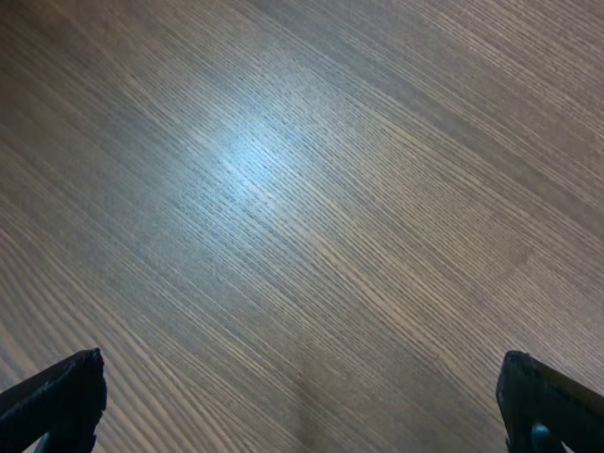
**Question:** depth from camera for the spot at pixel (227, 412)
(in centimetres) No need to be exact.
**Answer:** around 27 cm

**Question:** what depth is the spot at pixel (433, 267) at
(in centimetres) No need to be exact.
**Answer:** around 27 cm

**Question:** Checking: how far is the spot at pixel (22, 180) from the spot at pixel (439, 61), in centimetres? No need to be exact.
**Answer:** around 32 cm

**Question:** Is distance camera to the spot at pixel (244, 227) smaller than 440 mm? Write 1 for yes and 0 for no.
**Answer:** 1

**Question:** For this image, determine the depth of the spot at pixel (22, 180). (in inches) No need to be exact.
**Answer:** around 12 in

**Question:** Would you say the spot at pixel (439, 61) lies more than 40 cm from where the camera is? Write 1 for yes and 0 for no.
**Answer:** 0

